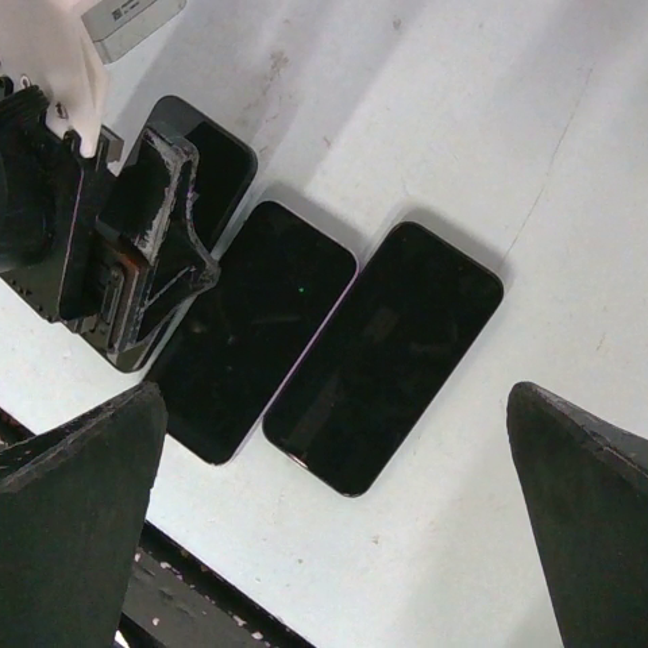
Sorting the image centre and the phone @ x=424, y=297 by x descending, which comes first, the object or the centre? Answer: The object
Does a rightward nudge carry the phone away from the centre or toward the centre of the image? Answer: Away from the centre
